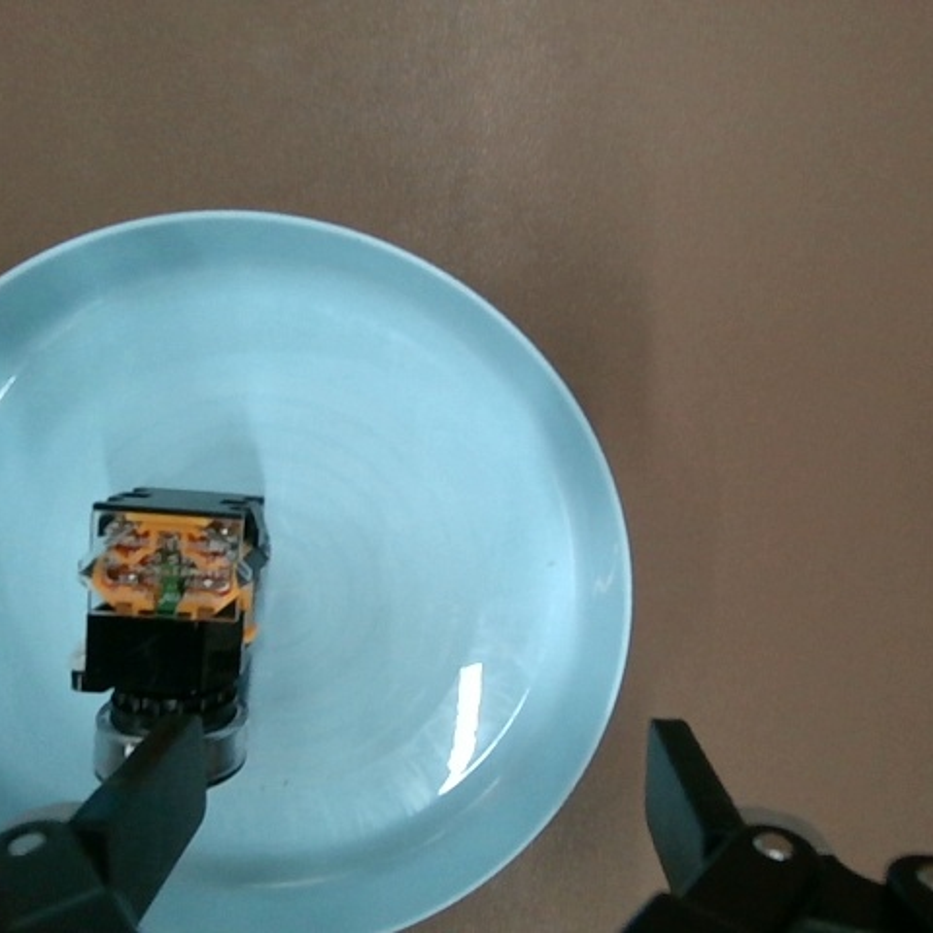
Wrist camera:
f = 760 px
Move the jaws to point at the blue plate at 296,360: how far each way?
left by 1.3 inches, up by 3.5 inches
The blue plate at 296,360 — how far ahead of the fingertips along the approach axis?
approximately 1.2 inches
